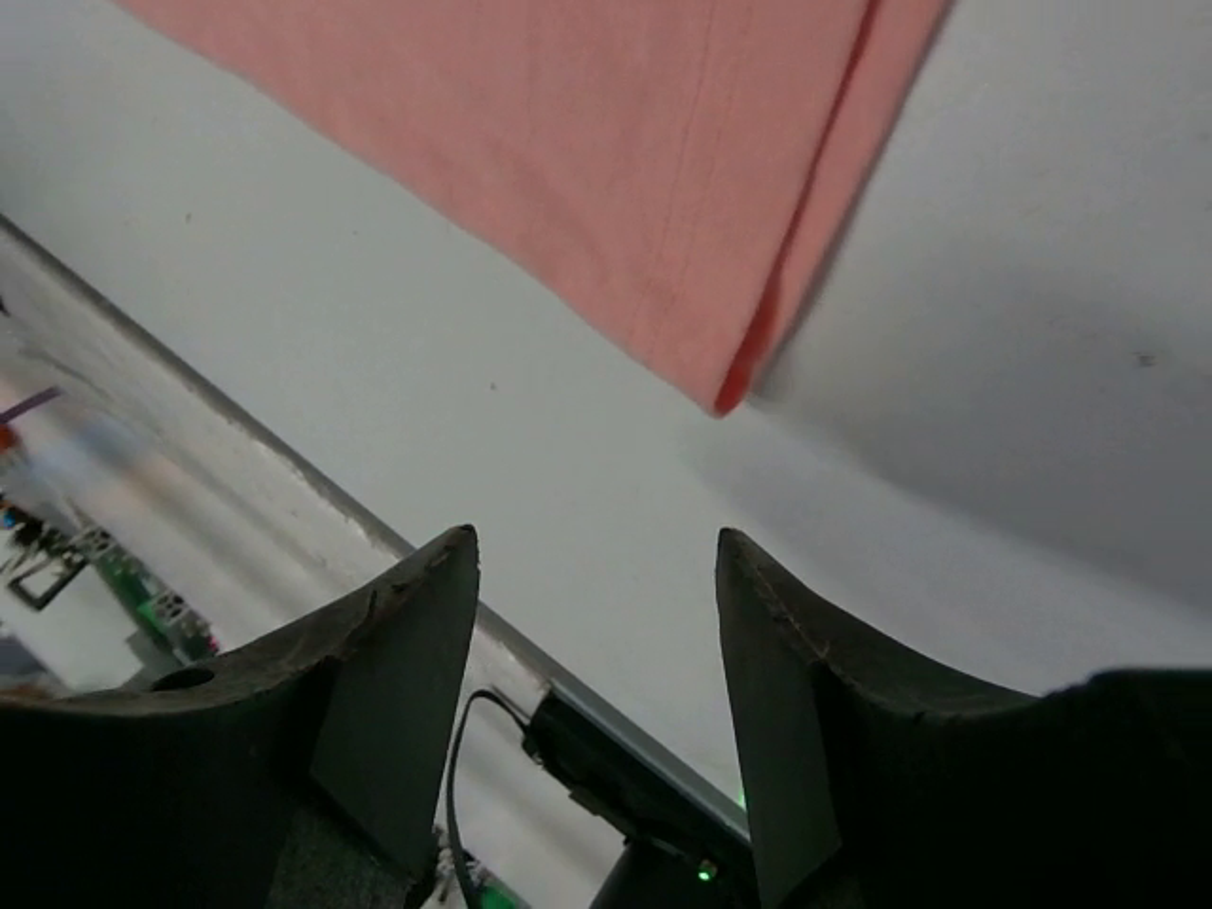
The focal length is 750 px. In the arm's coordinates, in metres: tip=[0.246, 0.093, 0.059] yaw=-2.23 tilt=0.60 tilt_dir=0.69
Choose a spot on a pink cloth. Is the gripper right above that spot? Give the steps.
Pink cloth: pixel (667, 156)
Where the gripper would land: (714, 410)
Offset right in the picture: about -0.013 m
Offset up in the picture: about 0.059 m
Picture right, in the arm's axes = (cos(yaw), sin(yaw)) = (cos(-2.23), sin(-2.23)) = (-0.612, -0.790)
Picture up, in the arm's axes = (-sin(yaw), cos(yaw)) = (0.790, -0.612)
Move = offset right * picture right + offset up * picture up = -0.013 * (-0.612, -0.790) + 0.059 * (0.790, -0.612) = (0.055, -0.026) m
Goal = tip + move = (0.246, 0.093) + (0.055, -0.026) = (0.301, 0.067) m
Length of the move = sqrt(0.055^2 + (-0.026)^2) = 0.061 m
Lined up (within 0.02 m)? 0.061 >= 0.02, so no
